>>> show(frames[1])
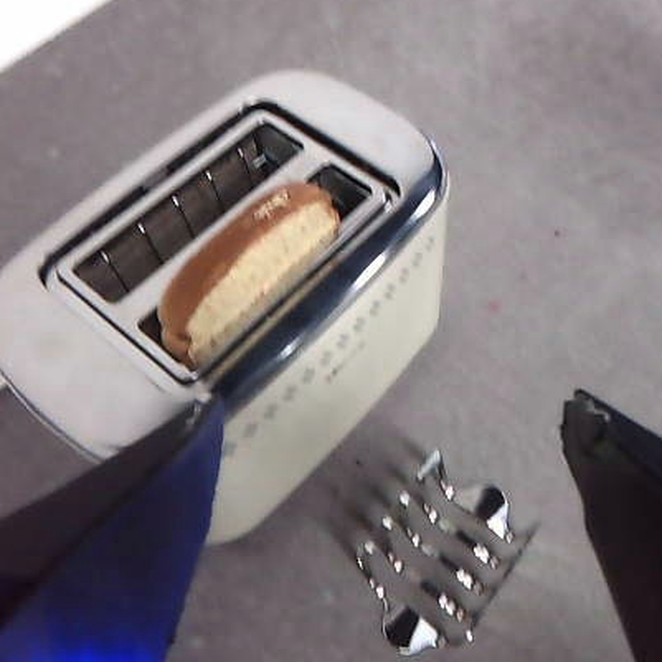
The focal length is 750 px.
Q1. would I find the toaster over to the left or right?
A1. left

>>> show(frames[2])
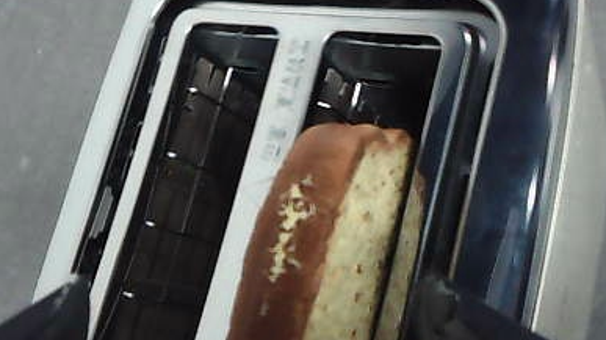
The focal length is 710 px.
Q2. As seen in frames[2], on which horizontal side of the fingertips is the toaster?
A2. right

